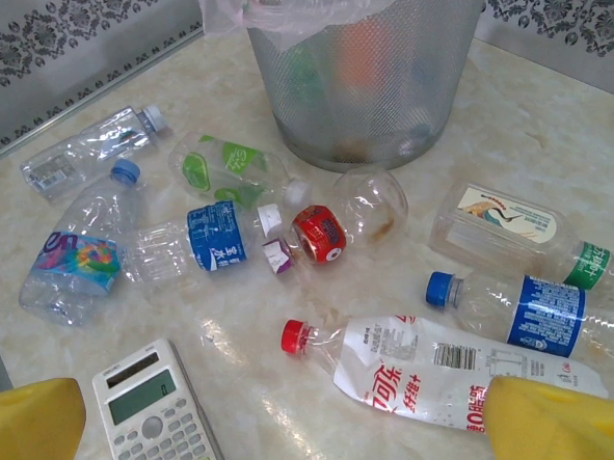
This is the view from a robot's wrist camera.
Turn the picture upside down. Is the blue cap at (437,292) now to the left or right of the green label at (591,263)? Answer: right
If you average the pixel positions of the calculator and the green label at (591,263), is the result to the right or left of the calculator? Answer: right
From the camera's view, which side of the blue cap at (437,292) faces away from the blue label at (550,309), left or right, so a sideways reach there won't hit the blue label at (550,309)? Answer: left
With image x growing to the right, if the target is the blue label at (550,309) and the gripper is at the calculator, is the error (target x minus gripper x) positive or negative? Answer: positive
